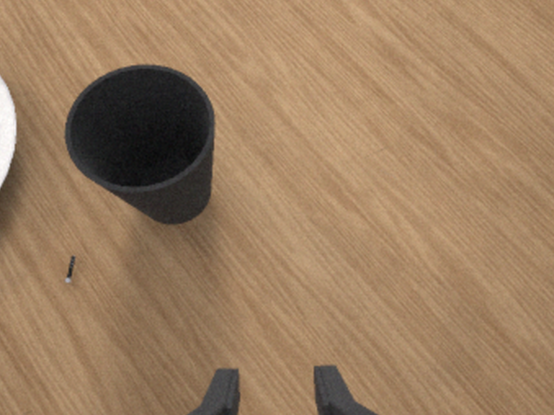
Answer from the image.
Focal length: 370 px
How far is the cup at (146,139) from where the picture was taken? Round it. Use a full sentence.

The cup at (146,139) appears at a camera distance of 0.27 metres.

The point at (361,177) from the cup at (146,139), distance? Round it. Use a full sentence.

The distance of the point at (361,177) from the cup at (146,139) is about 0.17 metres.

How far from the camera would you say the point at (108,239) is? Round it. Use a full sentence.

The estimated depth of the point at (108,239) from the camera is 0.27 metres.

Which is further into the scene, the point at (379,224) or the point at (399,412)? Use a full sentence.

When the point at (379,224) and the point at (399,412) are compared by camera distance, the farther is the point at (379,224).

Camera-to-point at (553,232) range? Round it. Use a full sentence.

The range from the camera to the point at (553,232) is 0.29 metres.

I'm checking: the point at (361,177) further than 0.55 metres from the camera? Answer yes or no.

No.

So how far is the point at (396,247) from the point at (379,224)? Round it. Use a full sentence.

Going straight from the point at (396,247) to the point at (379,224) covers 0.02 metres.

